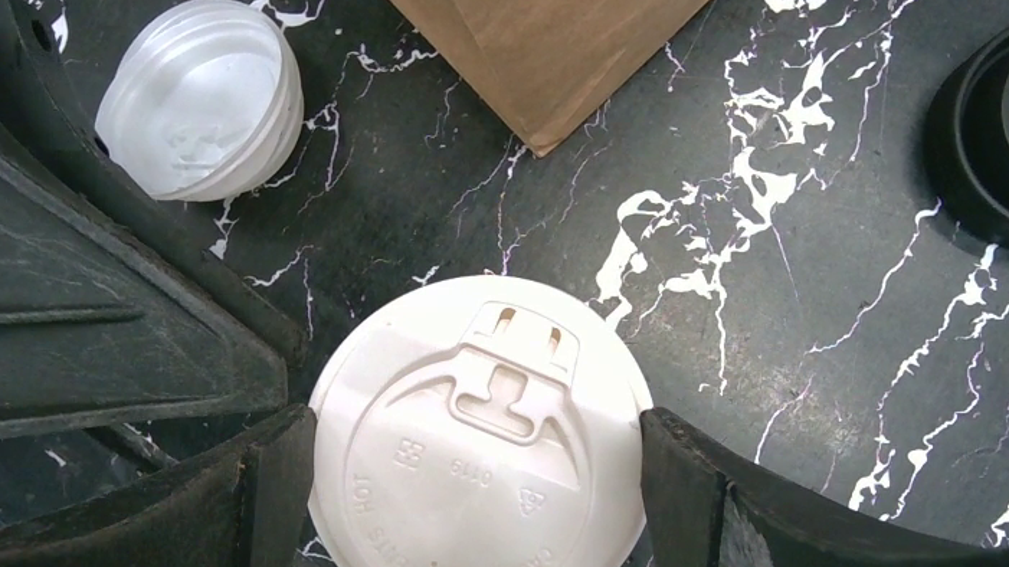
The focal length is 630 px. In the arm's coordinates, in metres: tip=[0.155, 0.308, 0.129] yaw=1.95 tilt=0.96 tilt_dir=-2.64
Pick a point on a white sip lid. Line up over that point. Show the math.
White sip lid: at (482, 397)
Where the gripper would land: (474, 421)
Error right in the picture ≈ 0.003 m
Error up in the picture ≈ 0.005 m
Picture right, in the arm's axes = (cos(yaw), sin(yaw)) = (cos(1.95), sin(1.95)) = (-0.370, 0.929)
Picture up, in the arm's axes = (-sin(yaw), cos(yaw)) = (-0.929, -0.370)
Move = error right × picture right + error up × picture up = 0.003 × (-0.370, 0.929) + 0.005 × (-0.929, -0.370) = (-0.006, 0.001) m
New position = tip + move = (0.155, 0.308) + (-0.006, 0.001) = (0.149, 0.309) m
Distance to move = √((-0.006)² + 0.001²) = 0.006 m
Lined up to begin with (within 0.02 m)? 0.006 < 0.02, so yes
